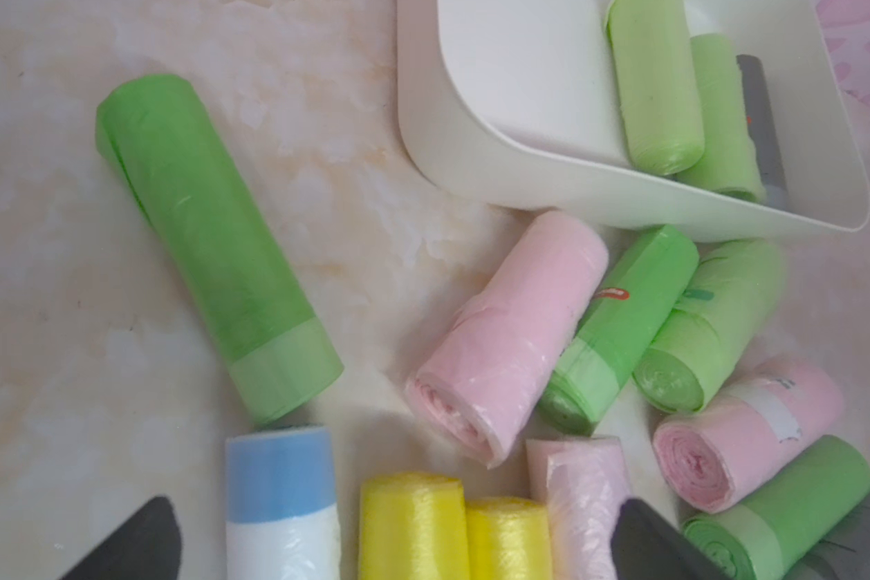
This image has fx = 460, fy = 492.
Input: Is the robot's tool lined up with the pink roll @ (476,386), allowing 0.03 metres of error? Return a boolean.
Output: False
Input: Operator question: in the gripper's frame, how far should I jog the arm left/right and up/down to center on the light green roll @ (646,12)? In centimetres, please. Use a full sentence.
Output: To center the light green roll @ (646,12) on the tool axis, the gripper moves 19.7 centimetres right and 8.6 centimetres up.
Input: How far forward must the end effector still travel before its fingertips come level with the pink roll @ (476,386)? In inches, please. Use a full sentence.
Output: The forward offset of the pink roll @ (476,386) from the gripper's fingertips along the gripper's axis is 4.1 inches.
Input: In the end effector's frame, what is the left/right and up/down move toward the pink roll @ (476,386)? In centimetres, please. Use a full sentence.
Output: The sideways and vertical offset from the gripper's axis to the pink roll @ (476,386) is 3.7 centimetres right and 5.8 centimetres down.
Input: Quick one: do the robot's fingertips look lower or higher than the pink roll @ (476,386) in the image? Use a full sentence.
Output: In the image, the robot's fingertips appear lower than the pink roll @ (476,386).
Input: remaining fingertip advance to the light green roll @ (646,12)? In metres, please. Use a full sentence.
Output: The gripper's remaining advance to be level with the light green roll @ (646,12) is 0.342 metres.
